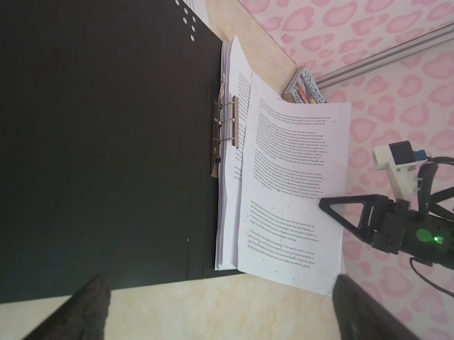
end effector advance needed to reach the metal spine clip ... 22.5 centimeters
